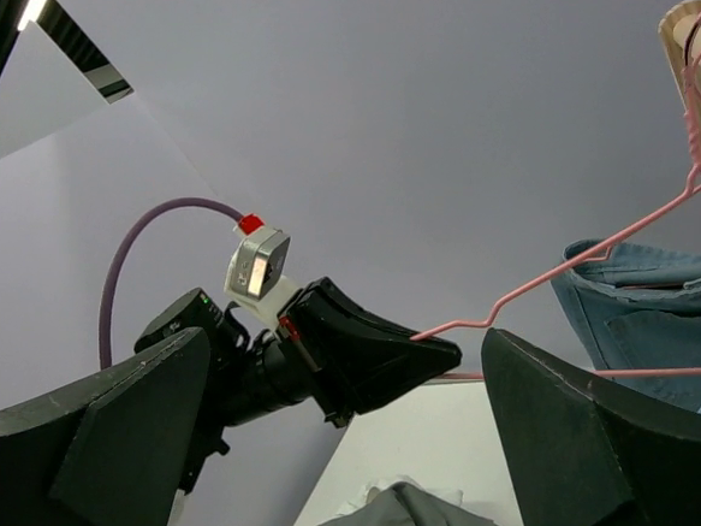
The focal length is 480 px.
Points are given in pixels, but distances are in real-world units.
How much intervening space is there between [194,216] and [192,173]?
0.343 ft

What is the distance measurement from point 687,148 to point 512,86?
0.814ft

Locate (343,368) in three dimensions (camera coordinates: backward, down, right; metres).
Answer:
(-0.346, 0.078, -0.005)

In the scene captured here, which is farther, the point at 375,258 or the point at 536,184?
the point at 375,258

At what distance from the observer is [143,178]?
3.421ft

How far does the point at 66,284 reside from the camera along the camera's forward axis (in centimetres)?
88.7

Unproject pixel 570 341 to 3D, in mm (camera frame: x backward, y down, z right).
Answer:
(-935, 155, 435)

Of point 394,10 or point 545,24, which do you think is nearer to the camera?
point 545,24

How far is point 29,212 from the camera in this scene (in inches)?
34.24

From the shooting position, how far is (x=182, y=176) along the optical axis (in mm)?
1110

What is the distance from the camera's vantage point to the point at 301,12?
2.553 feet

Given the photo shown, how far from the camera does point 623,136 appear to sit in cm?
66.9

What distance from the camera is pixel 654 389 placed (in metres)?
0.561

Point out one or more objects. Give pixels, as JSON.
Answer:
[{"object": "hanger", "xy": [647, 220]}, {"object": "skirt", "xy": [642, 309]}]

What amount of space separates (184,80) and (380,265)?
1.867ft

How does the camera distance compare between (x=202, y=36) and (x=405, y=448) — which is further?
(x=405, y=448)

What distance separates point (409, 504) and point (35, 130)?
1.408 meters

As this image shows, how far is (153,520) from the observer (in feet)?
0.351
